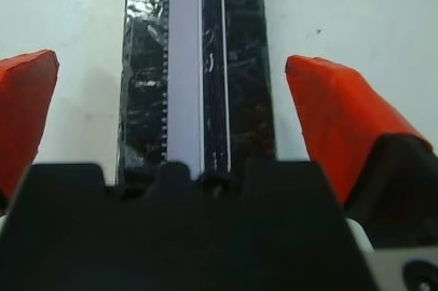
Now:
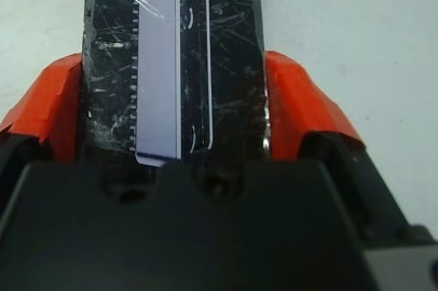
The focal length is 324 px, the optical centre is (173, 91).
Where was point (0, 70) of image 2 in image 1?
out of view
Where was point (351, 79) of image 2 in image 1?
out of view
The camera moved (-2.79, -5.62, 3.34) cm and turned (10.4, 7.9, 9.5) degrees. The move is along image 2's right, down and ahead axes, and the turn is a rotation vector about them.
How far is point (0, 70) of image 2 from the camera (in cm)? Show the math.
Match in image 1: out of view, so can't triangulate
Depth by eye ≈ 14.0 cm
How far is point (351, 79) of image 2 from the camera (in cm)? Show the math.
Match in image 1: out of view, so can't triangulate
Depth by eye ≈ 17.8 cm
